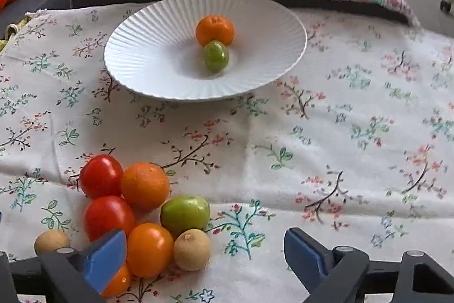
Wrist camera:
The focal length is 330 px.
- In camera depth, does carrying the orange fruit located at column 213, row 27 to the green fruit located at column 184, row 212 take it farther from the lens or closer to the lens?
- closer
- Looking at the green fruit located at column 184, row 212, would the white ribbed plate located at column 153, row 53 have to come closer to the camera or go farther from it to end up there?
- closer
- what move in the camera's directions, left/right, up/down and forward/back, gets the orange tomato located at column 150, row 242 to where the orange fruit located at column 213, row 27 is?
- right by 1.7 inches; up by 7.7 inches; forward by 5.0 inches
